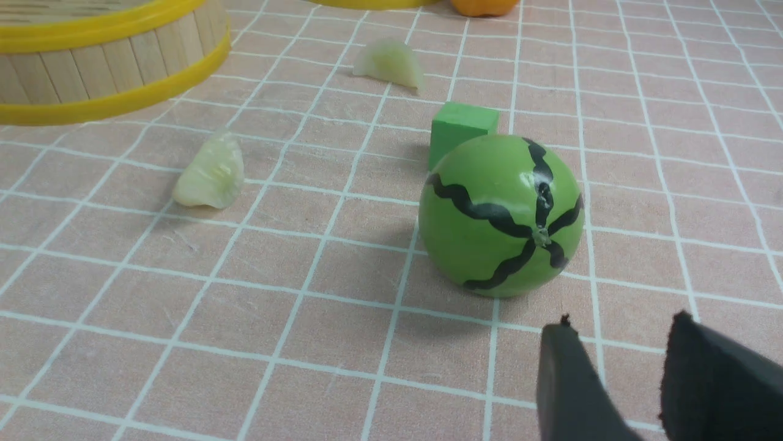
How wide is the green dumpling at pixel <211, 174> from the gripper's point of view? Tell me briefly.
Somewhere near 3.3 centimeters.
